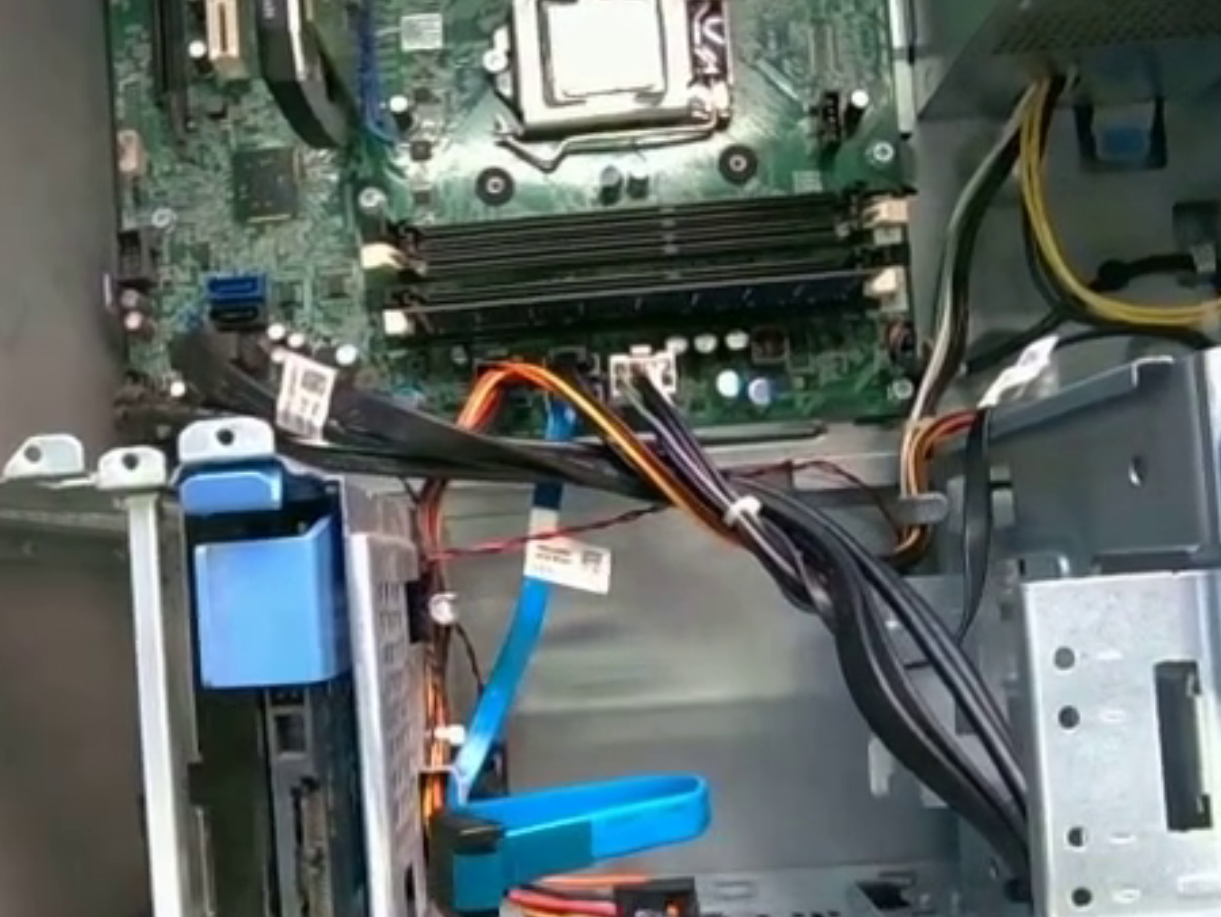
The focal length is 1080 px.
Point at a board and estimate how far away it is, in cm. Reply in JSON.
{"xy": [223, 193], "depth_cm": 33.7}
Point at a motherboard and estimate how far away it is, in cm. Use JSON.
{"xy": [432, 139], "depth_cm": 33.3}
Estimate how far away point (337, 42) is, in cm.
29.2
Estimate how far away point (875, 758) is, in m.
0.282
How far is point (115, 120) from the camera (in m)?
0.339
